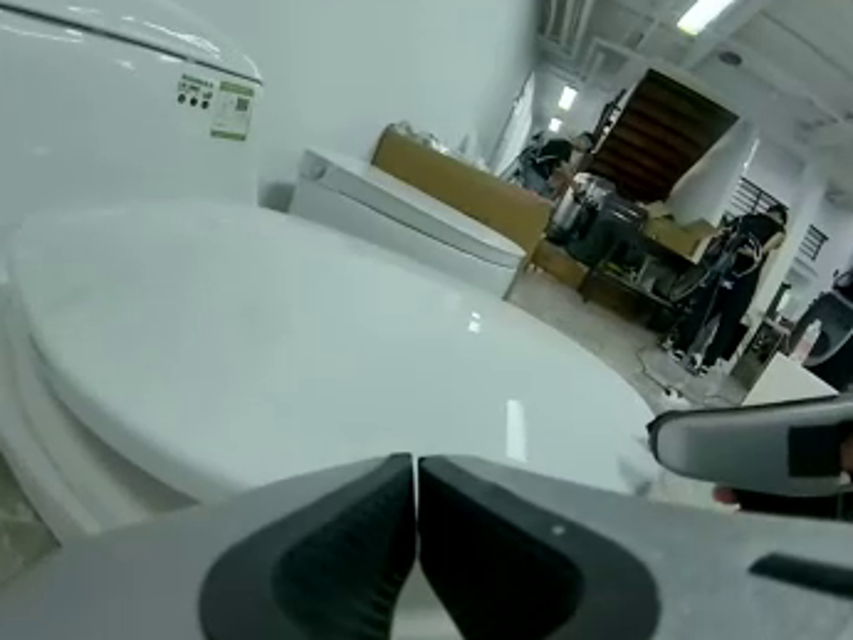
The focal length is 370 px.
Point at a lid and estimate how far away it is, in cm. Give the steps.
Location: (349, 176)
Endpoints: (305, 156), (520, 257)
Size in pixels = sqrt((520 - 305)^2 + (257 - 156)^2) = 238 px
Physical size: about 63.4 cm
Distance = focal length * physical size / size in pixels = 370 * 63.4 / 238 = 98.6 cm
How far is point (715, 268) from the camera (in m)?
2.892
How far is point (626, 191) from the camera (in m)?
4.672
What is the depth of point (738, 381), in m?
3.291
